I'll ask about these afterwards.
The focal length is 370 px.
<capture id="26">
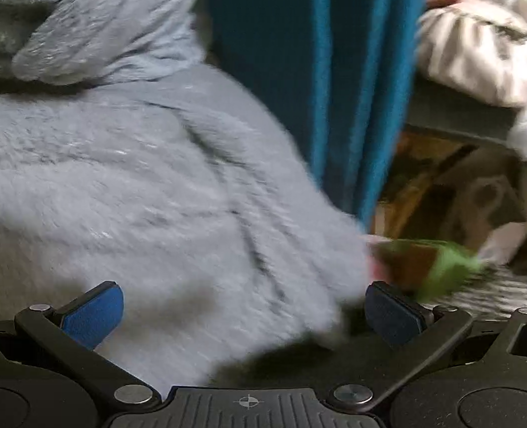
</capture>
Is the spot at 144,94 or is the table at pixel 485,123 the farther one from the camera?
table at pixel 485,123
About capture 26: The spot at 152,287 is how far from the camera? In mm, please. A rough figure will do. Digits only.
211
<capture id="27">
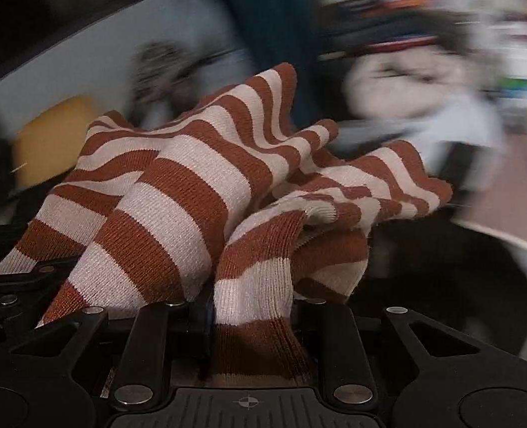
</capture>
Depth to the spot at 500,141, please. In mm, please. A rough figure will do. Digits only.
554
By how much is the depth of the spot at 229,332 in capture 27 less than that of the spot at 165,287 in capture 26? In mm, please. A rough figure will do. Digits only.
121
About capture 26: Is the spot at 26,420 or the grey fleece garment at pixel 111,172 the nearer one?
spot at 26,420
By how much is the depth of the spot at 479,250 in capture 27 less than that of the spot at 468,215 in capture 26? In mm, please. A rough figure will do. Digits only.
496
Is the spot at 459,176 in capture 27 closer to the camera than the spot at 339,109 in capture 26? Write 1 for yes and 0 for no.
0
